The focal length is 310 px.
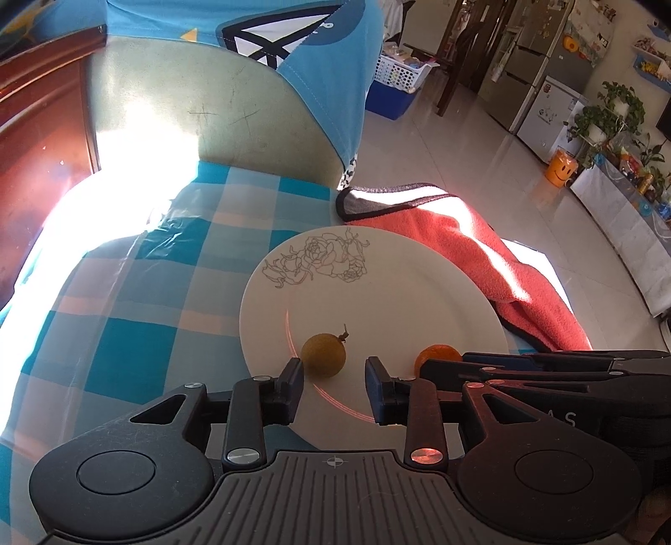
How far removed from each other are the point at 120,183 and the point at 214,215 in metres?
0.131

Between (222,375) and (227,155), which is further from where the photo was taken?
(227,155)

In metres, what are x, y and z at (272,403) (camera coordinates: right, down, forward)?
(-0.021, 0.038, 0.099)

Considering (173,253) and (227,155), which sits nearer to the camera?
(173,253)

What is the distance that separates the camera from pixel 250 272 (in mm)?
242

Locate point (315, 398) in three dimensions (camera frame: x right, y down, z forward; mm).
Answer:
(-12, 64, 175)

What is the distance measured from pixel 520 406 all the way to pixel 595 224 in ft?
8.223

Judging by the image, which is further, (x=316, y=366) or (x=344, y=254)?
(x=344, y=254)

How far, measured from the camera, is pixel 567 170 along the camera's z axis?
1692 mm

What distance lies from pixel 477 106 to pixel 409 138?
2147mm

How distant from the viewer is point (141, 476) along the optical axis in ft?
0.155

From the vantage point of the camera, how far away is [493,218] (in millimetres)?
1156

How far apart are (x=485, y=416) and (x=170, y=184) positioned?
13.28 inches

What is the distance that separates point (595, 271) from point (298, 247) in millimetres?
1726

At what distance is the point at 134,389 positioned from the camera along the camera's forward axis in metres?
0.157

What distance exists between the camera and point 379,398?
10.4cm

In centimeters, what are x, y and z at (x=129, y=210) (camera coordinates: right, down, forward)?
(-20.1, -7.7, 25.0)

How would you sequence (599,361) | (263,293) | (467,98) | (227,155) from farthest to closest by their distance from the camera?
1. (467,98)
2. (227,155)
3. (263,293)
4. (599,361)

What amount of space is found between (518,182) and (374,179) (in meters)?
1.094

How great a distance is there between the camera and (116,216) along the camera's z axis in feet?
0.790

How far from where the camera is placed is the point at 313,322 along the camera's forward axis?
0.217 meters

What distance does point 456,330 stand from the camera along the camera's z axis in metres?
0.242

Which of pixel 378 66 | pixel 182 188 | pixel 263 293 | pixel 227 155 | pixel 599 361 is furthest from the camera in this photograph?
pixel 378 66
